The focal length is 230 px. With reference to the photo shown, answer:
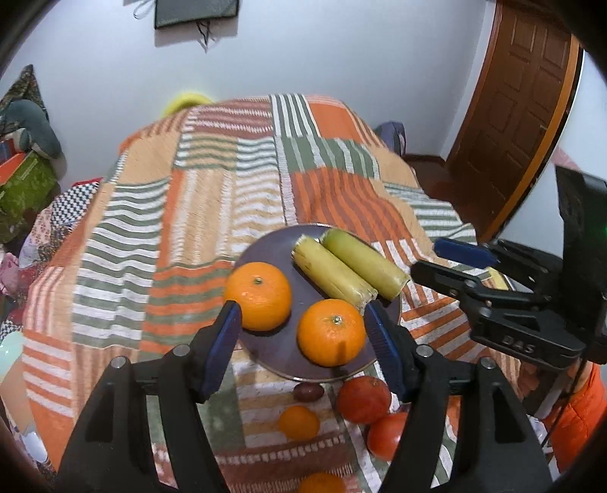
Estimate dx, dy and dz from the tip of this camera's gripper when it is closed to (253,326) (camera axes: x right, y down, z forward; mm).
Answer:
(-46, 40, 70)

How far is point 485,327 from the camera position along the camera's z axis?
88mm

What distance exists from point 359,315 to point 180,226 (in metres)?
0.26

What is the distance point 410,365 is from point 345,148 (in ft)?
1.52

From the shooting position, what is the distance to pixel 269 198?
353mm

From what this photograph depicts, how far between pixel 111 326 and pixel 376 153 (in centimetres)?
58.5

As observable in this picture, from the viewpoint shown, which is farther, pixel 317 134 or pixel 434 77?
pixel 434 77

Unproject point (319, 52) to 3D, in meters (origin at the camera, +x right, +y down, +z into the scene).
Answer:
(0.084, -1.046, 0.944)

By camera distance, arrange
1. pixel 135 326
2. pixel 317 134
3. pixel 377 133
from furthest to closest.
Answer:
1. pixel 377 133
2. pixel 317 134
3. pixel 135 326

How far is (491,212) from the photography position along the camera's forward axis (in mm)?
1470

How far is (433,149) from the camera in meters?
1.81

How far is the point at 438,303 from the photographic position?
0.877ft

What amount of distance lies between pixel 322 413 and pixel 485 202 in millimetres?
2094

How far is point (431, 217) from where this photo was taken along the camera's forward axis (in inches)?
14.88

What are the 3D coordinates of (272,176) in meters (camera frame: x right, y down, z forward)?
(-0.054, -0.116, 0.383)

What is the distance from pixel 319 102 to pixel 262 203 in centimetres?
43.8

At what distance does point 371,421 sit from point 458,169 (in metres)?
2.25

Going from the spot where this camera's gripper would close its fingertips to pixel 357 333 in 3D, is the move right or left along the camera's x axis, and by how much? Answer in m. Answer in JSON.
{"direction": "right", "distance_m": 0.048}

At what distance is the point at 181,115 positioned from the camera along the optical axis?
0.42 m

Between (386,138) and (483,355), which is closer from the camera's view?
(483,355)

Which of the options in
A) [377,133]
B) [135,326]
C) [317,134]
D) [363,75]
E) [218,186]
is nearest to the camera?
[135,326]

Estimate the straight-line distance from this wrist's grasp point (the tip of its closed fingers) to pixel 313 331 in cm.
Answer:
7.1

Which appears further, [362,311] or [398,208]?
[398,208]

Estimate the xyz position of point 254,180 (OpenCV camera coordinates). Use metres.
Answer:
(-0.083, -0.107, 0.375)

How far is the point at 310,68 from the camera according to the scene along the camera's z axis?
101.7 cm

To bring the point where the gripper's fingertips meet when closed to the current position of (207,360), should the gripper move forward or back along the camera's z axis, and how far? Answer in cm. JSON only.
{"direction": "back", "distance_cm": 6.0}

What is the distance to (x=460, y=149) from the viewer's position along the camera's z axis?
164.0cm
